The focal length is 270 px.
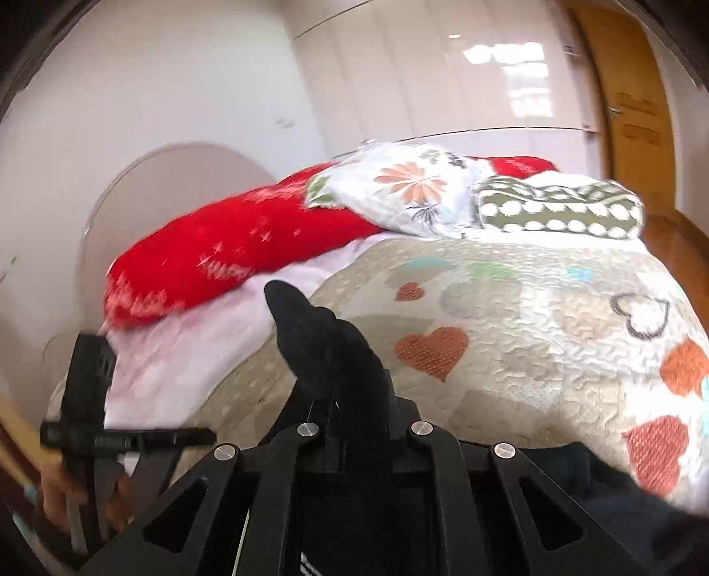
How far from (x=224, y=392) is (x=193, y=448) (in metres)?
0.10

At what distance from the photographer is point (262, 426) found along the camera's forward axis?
29.1 cm

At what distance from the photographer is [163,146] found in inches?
41.18

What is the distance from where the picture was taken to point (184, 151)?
1.17 metres

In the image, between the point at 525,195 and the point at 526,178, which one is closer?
the point at 525,195

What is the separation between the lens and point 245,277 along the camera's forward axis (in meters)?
0.69

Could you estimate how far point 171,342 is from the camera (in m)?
0.56

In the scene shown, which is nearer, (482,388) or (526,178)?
(482,388)

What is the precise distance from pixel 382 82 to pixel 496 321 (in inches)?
85.71

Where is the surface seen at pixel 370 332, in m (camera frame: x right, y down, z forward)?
(0.013, 0.039, 0.391)

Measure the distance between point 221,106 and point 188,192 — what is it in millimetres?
680

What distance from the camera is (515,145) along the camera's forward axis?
1.47 m

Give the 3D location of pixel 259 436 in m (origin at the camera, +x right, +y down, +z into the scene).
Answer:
(-0.120, 0.154, 0.279)

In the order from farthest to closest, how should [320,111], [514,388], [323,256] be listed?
[320,111]
[323,256]
[514,388]

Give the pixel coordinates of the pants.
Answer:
(328, 350)

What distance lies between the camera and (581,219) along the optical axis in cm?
41.2

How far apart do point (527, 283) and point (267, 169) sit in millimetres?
1928

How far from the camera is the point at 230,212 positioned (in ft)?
2.15

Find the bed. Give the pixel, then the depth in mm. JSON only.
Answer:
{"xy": [510, 355], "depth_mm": 280}
